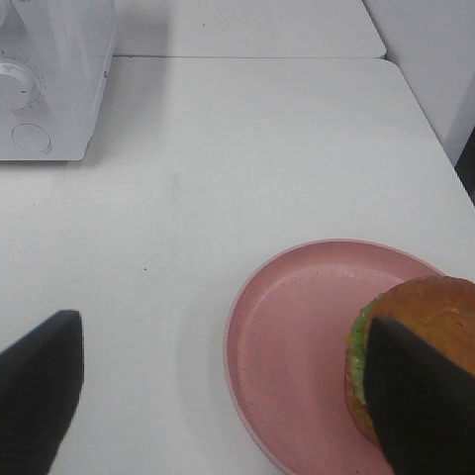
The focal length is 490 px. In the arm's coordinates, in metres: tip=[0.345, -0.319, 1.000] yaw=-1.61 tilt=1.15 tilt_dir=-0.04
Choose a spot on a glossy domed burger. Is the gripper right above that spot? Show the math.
Glossy domed burger: pixel (452, 340)
Where the gripper would land: below the image
Gap right in the image: about 0.133 m
Gap up in the image: about 0.087 m
Image right, in the arm's axes = (cos(yaw), sin(yaw)) = (cos(-1.61), sin(-1.61)) = (-0.039, -0.999)
Image up, in the arm's axes = (-sin(yaw), cos(yaw)) = (0.999, -0.039)
Move = gap right * image right + gap up * image up = 0.133 * (-0.039, -0.999) + 0.087 * (0.999, -0.039) = (0.082, -0.136) m
Goal = tip + move = (0.345, -0.319) + (0.082, -0.136) = (0.427, -0.455) m
Length of the move = sqrt(0.082^2 + (-0.136)^2) = 0.159 m
Lined up (within 0.02 m)? 0.159 >= 0.02, so no
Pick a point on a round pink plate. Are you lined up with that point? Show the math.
Round pink plate: pixel (294, 345)
Where the gripper would land: below the image
Gap right in the image: about 0.061 m
Gap up in the image: about 0.139 m
Image right, in the arm's axes = (cos(yaw), sin(yaw)) = (cos(-1.61), sin(-1.61)) = (-0.039, -0.999)
Image up, in the arm's axes = (-sin(yaw), cos(yaw)) = (0.999, -0.039)
Move = gap right * image right + gap up * image up = 0.061 * (-0.039, -0.999) + 0.139 * (0.999, -0.039) = (0.136, -0.066) m
Goal = tip + move = (0.345, -0.319) + (0.136, -0.066) = (0.481, -0.385) m
Length of the move = sqrt(0.136^2 + (-0.066)^2) = 0.151 m
Lined up (within 0.02 m)? 0.151 >= 0.02, so no
